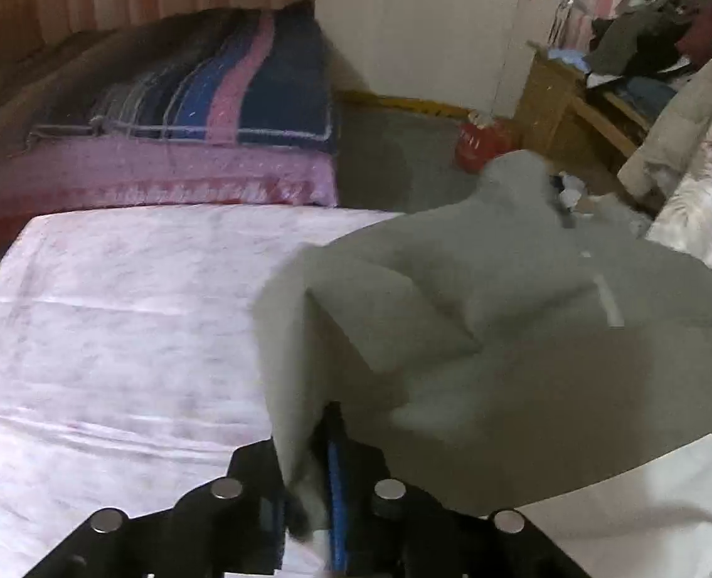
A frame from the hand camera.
Input: Is pixel (438, 106) or is pixel (251, 411) the farther one from the camera?
[1] pixel (438, 106) [2] pixel (251, 411)
Output: 1
Input: Is the pink flowered cloth at (103, 358) or is pixel (131, 218) the farther one from the camera?
[1] pixel (131, 218) [2] the pink flowered cloth at (103, 358)
Output: 1
Input: Is pixel (593, 153) or is pixel (83, 402) the farther one from the camera?
[1] pixel (593, 153) [2] pixel (83, 402)
Output: 1
Input: Is pixel (511, 109) or is pixel (278, 264) the farther one from the camera?
[1] pixel (278, 264) [2] pixel (511, 109)
Output: 2
Input: depth of the large grey-green jacket at (523, 370)
[1] 19.0 centimeters [2] 154.2 centimeters [3] 76.8 centimeters [4] 38.2 centimeters
Output: 1
Input: Straight-line distance, the large grey-green jacket at (523, 370) to the pink flowered cloth at (103, 358)?
[1] 23.0 centimeters [2] 48.4 centimeters
Output: 1
Input: Compute the norm of the vector from pixel (278, 264) to pixel (251, 411).
[1] 10.2 centimeters [2] 3.2 centimeters [3] 5.7 centimeters [4] 1.8 centimeters
Output: 1
